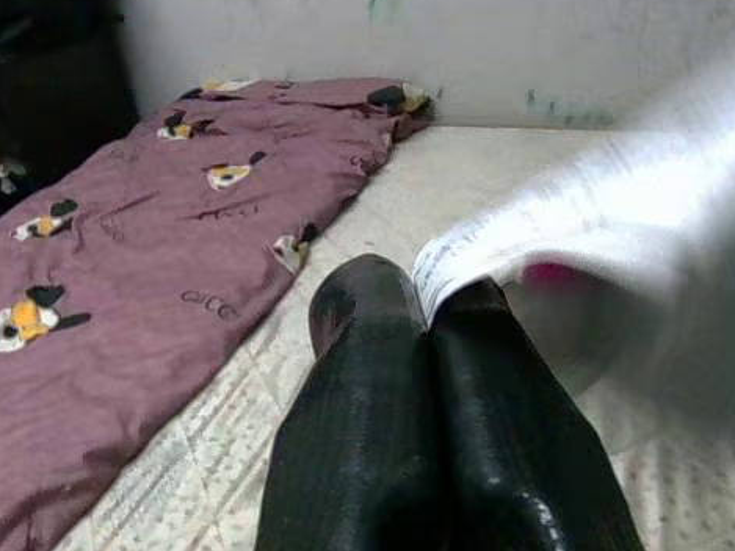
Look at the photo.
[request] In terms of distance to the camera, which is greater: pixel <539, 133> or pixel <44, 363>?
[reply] Pixel <539, 133>
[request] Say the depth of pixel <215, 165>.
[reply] 1117 mm
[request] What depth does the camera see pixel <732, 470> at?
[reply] 516 mm
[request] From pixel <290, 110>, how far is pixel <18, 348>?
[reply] 695 mm
